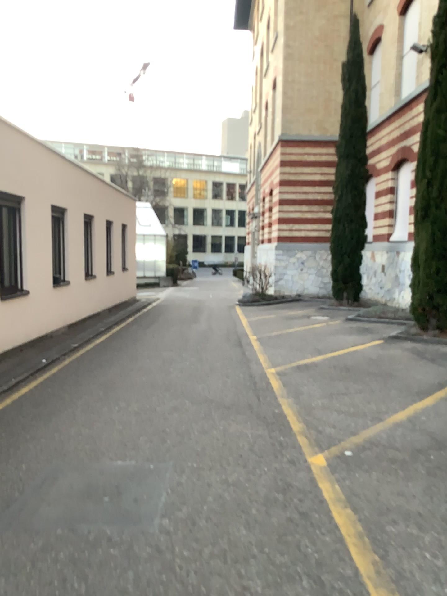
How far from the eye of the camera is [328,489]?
3451 millimetres

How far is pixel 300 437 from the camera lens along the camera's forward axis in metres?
4.36

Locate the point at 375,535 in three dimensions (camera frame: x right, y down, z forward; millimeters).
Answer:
(899, 1440, 2879)

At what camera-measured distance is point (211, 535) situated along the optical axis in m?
2.91

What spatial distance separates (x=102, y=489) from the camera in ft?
11.4

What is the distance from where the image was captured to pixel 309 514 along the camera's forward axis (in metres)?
3.12

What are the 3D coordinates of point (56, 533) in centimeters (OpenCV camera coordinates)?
(-100, 144, 292)

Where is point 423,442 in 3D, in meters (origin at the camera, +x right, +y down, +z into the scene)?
(1.75, 1.31, 4.25)

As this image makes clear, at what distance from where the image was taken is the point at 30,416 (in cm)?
486

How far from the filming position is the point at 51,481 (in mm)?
3600

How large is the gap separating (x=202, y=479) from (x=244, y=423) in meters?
1.18

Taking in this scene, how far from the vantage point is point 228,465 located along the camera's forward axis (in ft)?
12.7

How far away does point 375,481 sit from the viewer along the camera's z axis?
140 inches

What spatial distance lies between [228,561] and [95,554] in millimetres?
739
